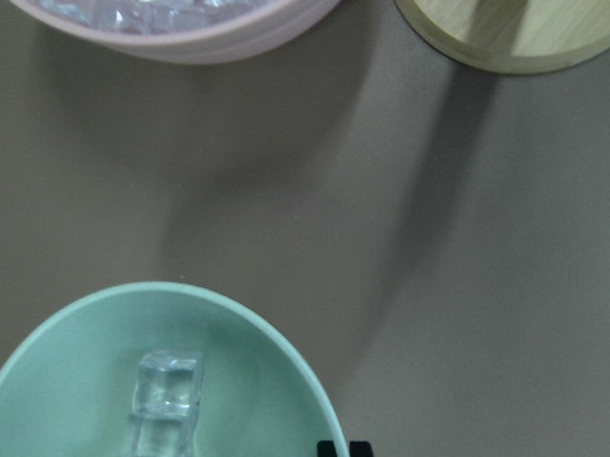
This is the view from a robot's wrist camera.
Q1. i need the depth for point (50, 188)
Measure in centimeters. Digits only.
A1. 26.9

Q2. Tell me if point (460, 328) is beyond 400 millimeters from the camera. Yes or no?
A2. No.

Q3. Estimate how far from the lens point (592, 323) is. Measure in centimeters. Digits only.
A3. 23.0

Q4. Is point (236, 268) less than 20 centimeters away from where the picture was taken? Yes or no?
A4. No.

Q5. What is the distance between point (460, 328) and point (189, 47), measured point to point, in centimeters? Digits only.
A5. 19.2

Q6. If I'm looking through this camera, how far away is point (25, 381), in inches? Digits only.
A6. 6.9

